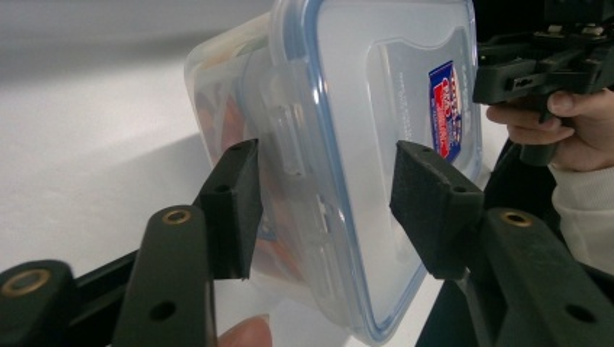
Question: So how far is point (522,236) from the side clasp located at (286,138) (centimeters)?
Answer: About 7.0 cm

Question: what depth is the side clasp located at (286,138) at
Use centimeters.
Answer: About 10.5 cm

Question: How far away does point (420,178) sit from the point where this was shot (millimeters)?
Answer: About 92 mm

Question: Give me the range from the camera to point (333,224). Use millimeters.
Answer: About 109 mm

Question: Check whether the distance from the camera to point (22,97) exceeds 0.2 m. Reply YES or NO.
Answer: NO

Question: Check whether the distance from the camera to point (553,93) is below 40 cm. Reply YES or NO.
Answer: YES

